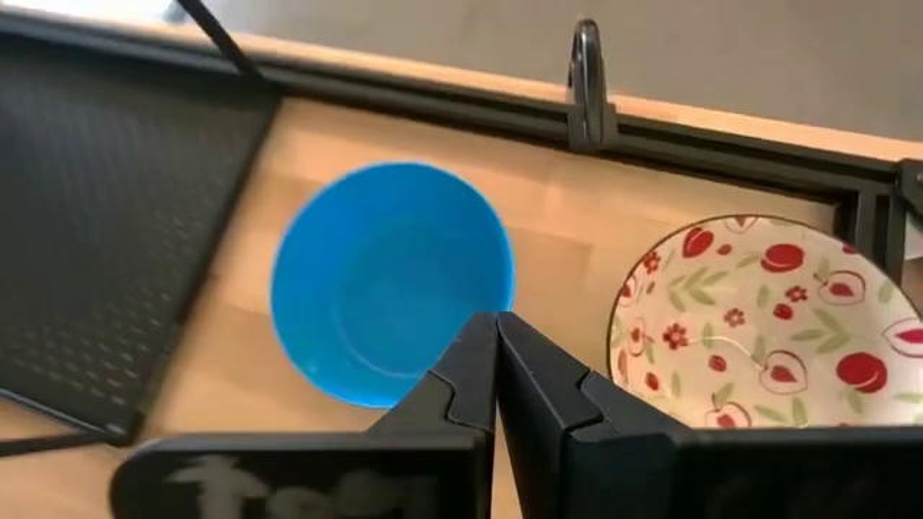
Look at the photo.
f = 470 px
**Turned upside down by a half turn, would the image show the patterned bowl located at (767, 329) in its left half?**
yes

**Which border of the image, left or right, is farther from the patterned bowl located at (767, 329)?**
left

